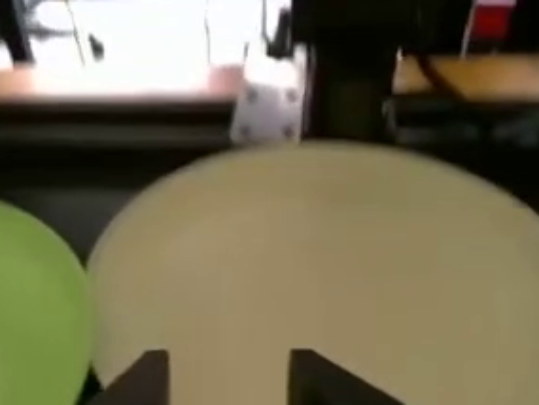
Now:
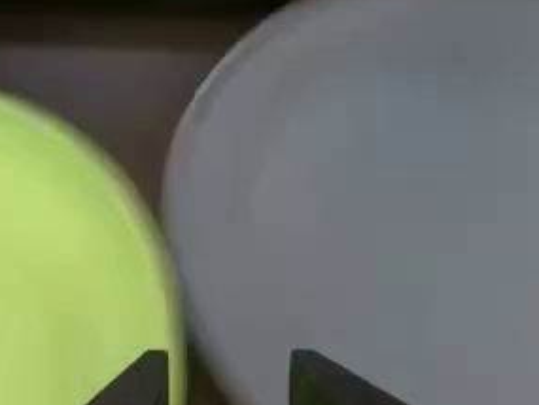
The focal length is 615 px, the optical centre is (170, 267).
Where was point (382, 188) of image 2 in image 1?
[272, 272]
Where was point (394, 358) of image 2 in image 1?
[259, 373]
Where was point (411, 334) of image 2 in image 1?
[274, 359]
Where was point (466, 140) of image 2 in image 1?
[335, 242]
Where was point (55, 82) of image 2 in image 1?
[59, 209]
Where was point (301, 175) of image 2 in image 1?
[215, 263]
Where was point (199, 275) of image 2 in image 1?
[130, 318]
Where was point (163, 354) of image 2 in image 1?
on the gripper
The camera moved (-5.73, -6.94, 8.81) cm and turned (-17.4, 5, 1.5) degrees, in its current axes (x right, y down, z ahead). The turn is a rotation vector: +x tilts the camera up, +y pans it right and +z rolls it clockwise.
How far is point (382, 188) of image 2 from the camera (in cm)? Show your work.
Same point in image 1: (272, 272)
Lens distortion: small
Without the rotation = (272, 272) rotated by (17.4, -5, -1.5) degrees = (218, 79)
Shift in x = 218 - 382 = -164 px
Pixels from centre = 218 - 170 = 48 px
Depth = (focal length * move right - pixels from centre * move ahead) / shift = (615 * (-5.73) - 48 * 8.81) / (-164) = (-3523.95 - 422.88) / (-164) = -3946.83 / (-164) = 24.1 cm
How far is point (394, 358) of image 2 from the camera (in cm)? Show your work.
Same point in image 1: (259, 373)
Lens distortion: small
Without the rotation = (259, 373) rotated by (17.4, -5, -1.5) degrees = (204, 183)
Shift in x = 204 - 394 = -190 px
Pixels from centre = 204 - 170 = 34 px
Depth = (focal length * move right - pixels from centre * move ahead) / shift = (615 * (-5.73) - 34 * 8.81) / (-190) = (-3523.95 - 299.54) / (-190) = -3823.49 / (-190) = 20.1 cm
